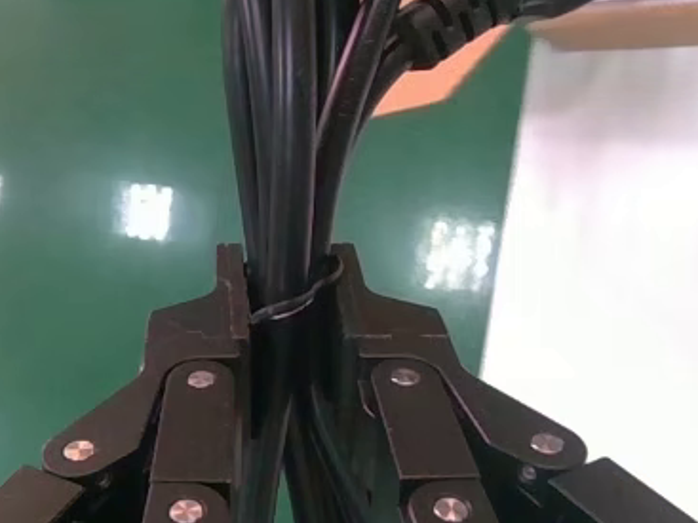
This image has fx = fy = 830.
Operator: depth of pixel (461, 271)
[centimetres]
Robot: Around 116.7 cm.
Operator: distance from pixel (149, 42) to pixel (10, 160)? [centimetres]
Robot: Around 41.3 cm.
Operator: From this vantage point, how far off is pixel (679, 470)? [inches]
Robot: Around 39.1 in.
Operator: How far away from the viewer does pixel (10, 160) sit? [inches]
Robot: Around 63.7 in.
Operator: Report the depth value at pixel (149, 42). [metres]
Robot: Around 1.457 m.
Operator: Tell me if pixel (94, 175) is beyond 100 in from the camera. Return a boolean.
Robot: False
